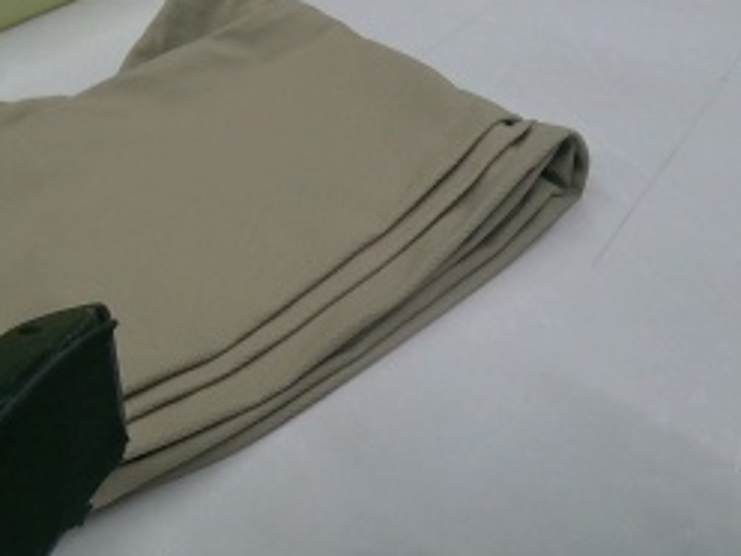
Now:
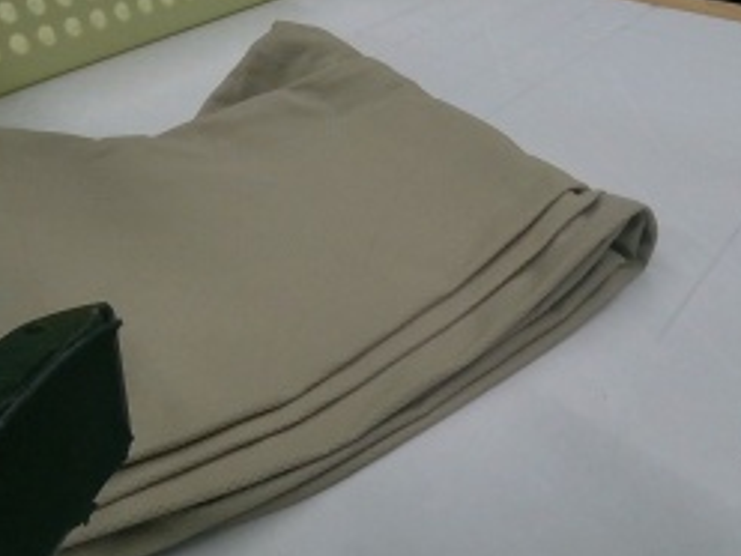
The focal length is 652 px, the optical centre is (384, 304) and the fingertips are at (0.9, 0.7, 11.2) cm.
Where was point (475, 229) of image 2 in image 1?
[405, 168]
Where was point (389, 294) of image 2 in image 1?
[320, 240]
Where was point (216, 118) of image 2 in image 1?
[138, 72]
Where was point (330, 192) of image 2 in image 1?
[257, 141]
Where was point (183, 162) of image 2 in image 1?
[104, 121]
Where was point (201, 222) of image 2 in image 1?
[123, 180]
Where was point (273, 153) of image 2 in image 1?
[197, 105]
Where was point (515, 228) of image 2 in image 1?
[446, 164]
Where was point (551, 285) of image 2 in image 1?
[480, 218]
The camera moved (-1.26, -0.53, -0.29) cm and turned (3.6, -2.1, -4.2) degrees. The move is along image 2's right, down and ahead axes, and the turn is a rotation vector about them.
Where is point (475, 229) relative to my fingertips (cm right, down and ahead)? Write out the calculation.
Match in image 1: (405, 168)
Lens distortion: small
Without the rotation = (405, 168) rotated by (-3.6, 2.1, 4.2) degrees = (437, 213)
Parallax in x = 437 - 475 = -38 px
Pixels from centre = 437 - 384 = 53 px
Depth = (focal length * move right - pixels from centre * move ahead) / parallax = (652 * (-1.26) - 53 * (-0.29)) / (-38) = (-821.52 - (-15.37)) / (-38) = -806.15 / (-38) = 21.2 cm
Right of the camera = (x - centre x) * depth / focal length = (475 - 384) * 21.2 / 652 = 3.0 cm
Down from the camera = (y - centre y) * depth / focal length = (229 - 304) * 21.2 / 652 = -2.4 cm
From the fingertips = (right, down, depth) - fingertips = (3.0, -2.4, 21.2) - (0.9, 0.7, 11.2) = (2.1, -3.1, 10.0) cm
If I closed now, would that point be between the fingertips? no
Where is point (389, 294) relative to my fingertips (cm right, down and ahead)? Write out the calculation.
Match in image 1: (320, 240)
Lens distortion: small
Without the rotation = (320, 240) rotated by (-3.6, 2.1, 4.2) degrees = (348, 278)
Parallax in x = 348 - 389 = -41 px
Pixels from centre = 348 - 384 = -36 px
Depth = (focal length * move right - pixels from centre * move ahead) / parallax = (652 * (-1.26) - (-36) * (-0.29)) / (-41) = (-821.52 - 10.44) / (-41) = -831.96 / (-41) = 20.3 cm
Right of the camera = (x - centre x) * depth / focal length = (389 - 384) * 20.3 / 652 = 0.2 cm
Down from the camera = (y - centre y) * depth / focal length = (294 - 304) * 20.3 / 652 = -0.3 cm
From the fingertips = (right, down, depth) - fingertips = (0.2, -0.3, 20.3) - (0.9, 0.7, 11.2) = (-0.7, -1.0, 9.1) cm
If I closed now, would that point be between the fingertips? no
